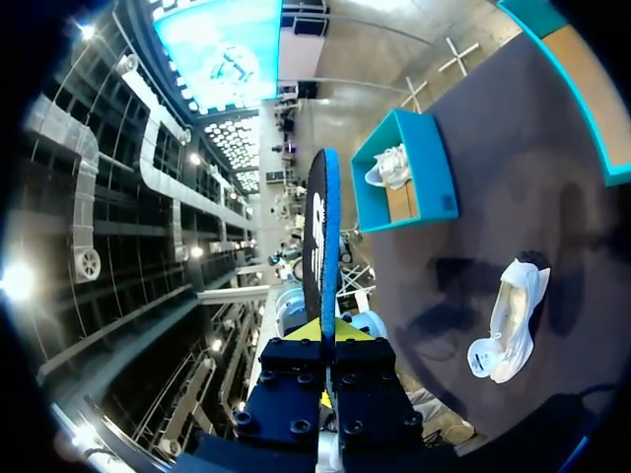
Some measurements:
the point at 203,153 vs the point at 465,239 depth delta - 5384 mm
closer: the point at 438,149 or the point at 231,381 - the point at 438,149
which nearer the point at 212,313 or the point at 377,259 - the point at 377,259
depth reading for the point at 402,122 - 436 mm
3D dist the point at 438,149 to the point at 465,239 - 249 mm
